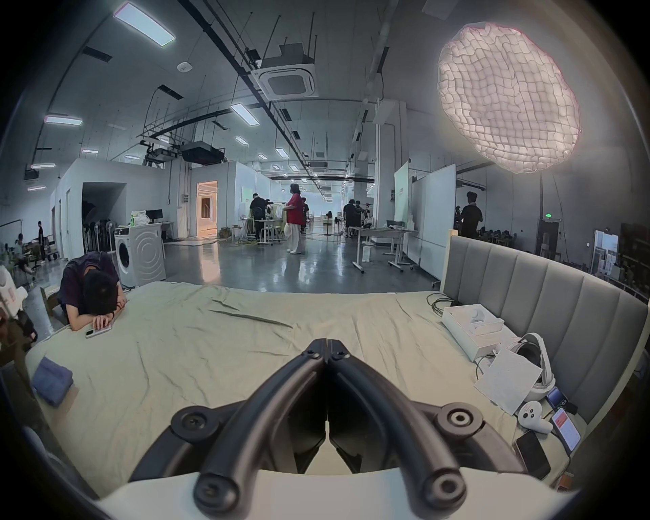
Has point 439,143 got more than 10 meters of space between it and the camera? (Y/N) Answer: N
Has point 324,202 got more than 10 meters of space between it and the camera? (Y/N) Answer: N
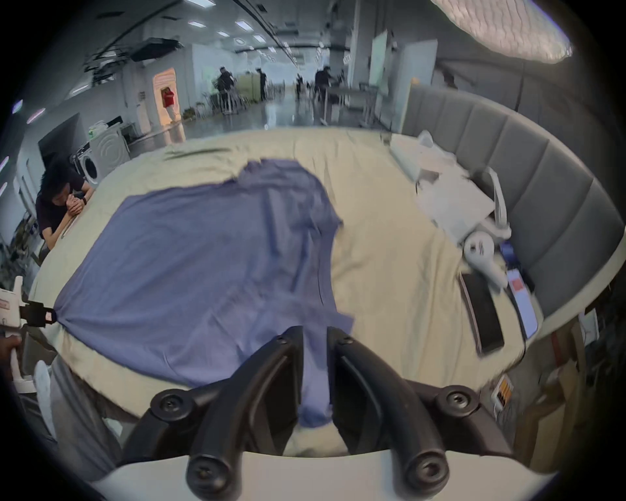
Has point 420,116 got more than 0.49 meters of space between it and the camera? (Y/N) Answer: Y
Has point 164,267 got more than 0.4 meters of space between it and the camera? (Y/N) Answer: N
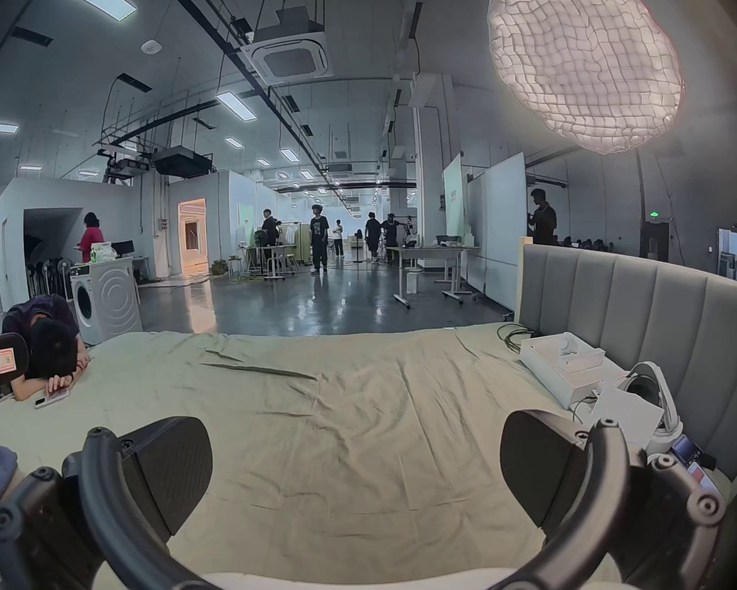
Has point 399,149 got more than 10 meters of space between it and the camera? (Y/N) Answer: N
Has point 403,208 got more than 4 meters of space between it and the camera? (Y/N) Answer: Y
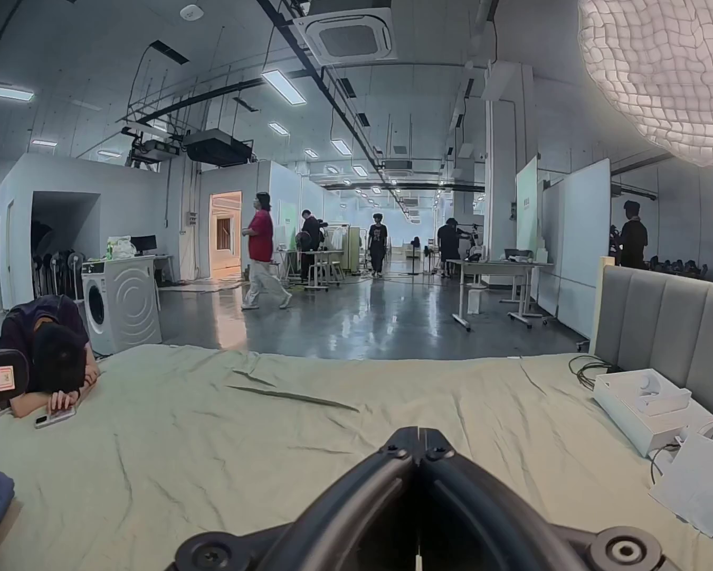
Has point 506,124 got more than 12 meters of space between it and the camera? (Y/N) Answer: N
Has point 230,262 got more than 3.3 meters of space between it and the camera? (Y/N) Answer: Y
